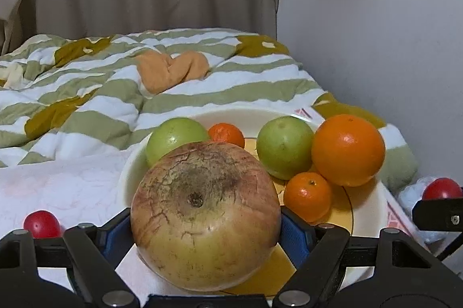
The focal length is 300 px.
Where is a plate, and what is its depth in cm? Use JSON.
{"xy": [364, 209], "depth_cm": 20.6}
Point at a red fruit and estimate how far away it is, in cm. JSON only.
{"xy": [41, 224], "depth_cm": 19.2}
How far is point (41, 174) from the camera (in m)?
0.27
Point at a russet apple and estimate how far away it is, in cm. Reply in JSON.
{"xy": [205, 216], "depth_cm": 11.3}
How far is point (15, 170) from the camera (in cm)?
28.1
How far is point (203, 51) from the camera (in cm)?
90.7
